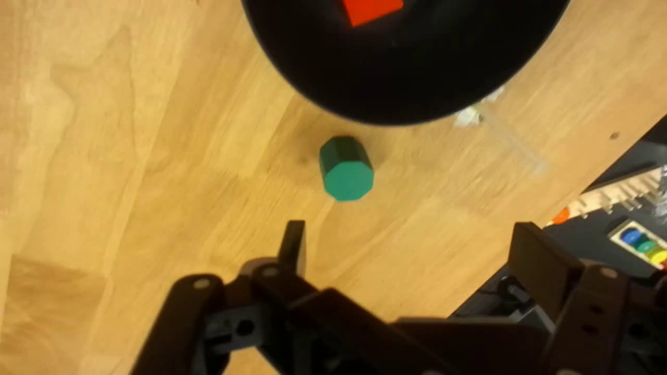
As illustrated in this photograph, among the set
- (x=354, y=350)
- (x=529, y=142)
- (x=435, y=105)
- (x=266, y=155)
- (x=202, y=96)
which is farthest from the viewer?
(x=529, y=142)

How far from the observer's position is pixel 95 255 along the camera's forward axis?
13.50 inches

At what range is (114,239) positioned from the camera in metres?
0.335

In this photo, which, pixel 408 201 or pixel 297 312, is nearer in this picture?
pixel 297 312

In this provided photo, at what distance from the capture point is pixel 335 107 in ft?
0.731

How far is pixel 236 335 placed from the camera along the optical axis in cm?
11.4

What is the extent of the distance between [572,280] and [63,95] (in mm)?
307

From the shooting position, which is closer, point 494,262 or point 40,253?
point 40,253

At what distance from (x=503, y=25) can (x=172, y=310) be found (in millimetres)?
232

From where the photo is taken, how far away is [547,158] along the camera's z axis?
13.57 inches

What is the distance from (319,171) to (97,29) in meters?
0.179

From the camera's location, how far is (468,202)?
0.365 metres

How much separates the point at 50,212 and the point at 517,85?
15.20 inches

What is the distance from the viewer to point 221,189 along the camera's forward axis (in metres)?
0.319

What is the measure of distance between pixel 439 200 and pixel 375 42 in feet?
0.543

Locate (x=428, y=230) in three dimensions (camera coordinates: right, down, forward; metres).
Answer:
(0.093, 0.041, 0.380)

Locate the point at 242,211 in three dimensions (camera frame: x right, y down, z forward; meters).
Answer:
(-0.081, 0.019, 0.335)

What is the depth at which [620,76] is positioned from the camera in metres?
0.305

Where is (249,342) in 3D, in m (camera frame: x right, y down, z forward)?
(-0.026, 0.046, 0.116)

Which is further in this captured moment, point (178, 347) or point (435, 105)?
point (435, 105)

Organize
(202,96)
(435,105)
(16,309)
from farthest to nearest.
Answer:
(16,309), (202,96), (435,105)

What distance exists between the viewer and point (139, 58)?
0.251m

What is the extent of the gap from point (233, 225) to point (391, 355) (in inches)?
11.33
